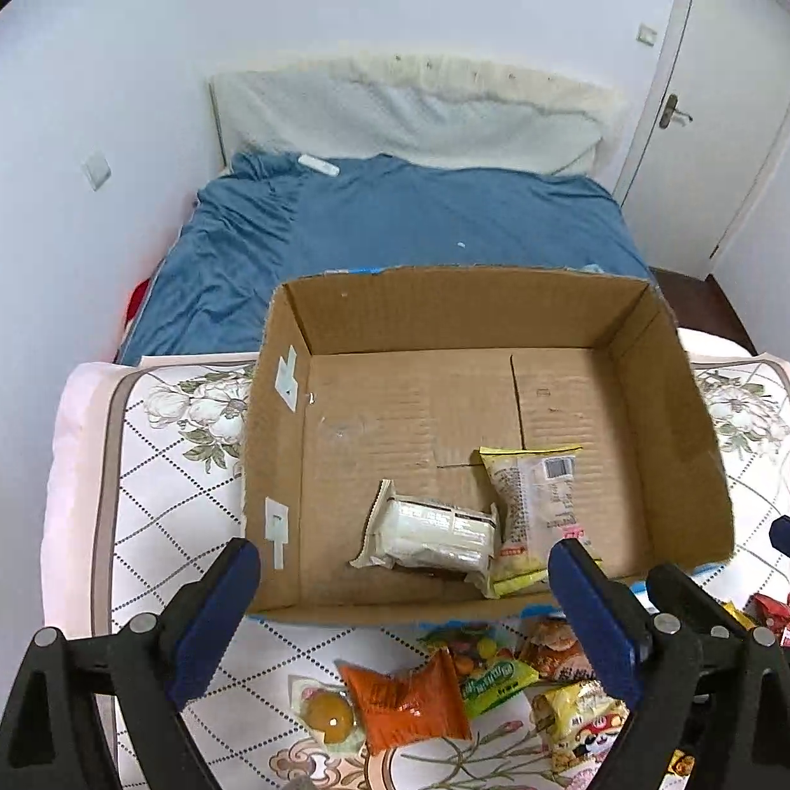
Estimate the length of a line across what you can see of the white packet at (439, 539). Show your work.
Physical span ≈ 10.2 cm
Endpoints: (365, 523), (494, 551)
Apparent span = √((494 - 365)² + (551 - 523)²) = 132 px
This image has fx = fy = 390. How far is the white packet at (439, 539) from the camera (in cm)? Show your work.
Distance from the camera = focal length × physical span / apparent span = 390 × 10.2 / 132 = 30.1 cm
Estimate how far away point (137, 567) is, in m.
0.286
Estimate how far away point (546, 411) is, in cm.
34.9
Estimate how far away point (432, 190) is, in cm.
110.0
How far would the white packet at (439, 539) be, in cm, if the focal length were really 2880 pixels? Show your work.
Distance from the camera = focal length × physical span / apparent span = 2880 × 10.2 / 132 = 222.5 cm
